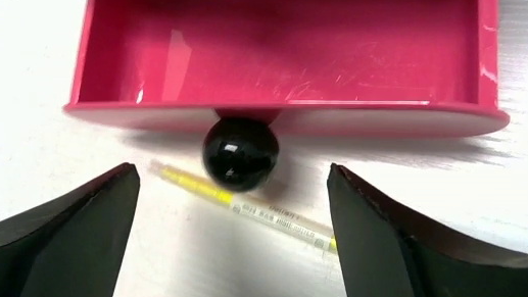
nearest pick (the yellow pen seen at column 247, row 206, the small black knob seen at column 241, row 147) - The small black knob
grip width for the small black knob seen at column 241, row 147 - 3 cm
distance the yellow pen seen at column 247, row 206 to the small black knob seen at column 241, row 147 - 5 cm
